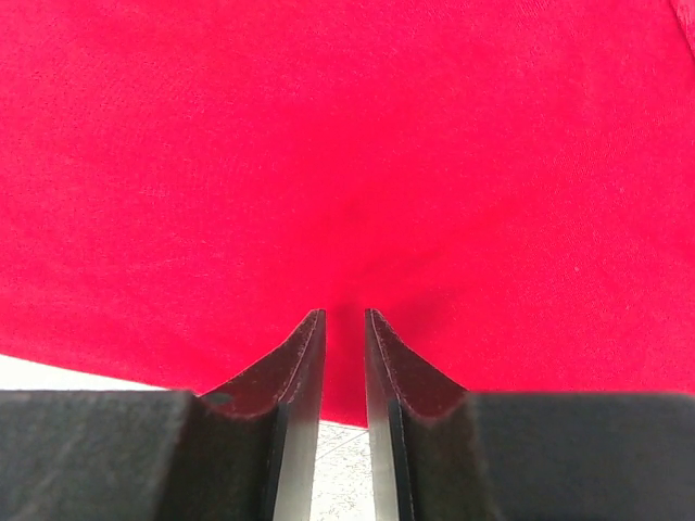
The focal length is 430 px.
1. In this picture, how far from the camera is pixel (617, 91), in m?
Roughly 0.146 m.
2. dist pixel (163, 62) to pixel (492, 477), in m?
Roughly 0.165 m.
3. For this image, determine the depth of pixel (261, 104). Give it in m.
Roughly 0.152 m.
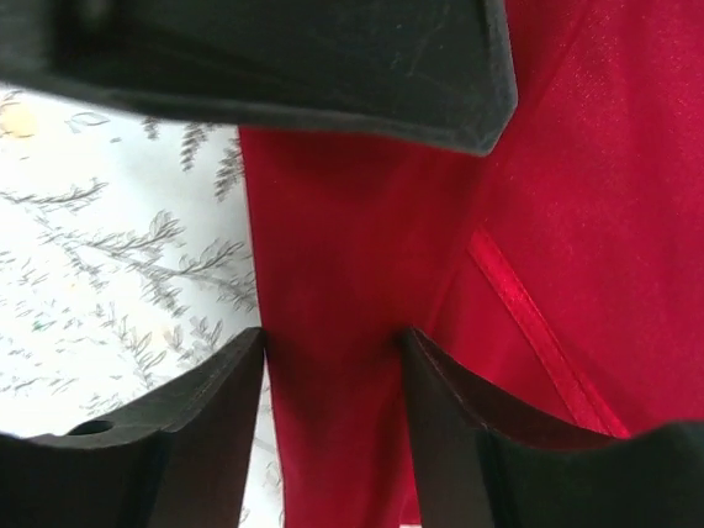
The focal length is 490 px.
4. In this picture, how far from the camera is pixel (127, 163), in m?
Roughly 0.141 m.
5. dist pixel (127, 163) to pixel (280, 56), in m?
Roughly 0.091 m.
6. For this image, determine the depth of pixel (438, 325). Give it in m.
Roughly 0.150 m.
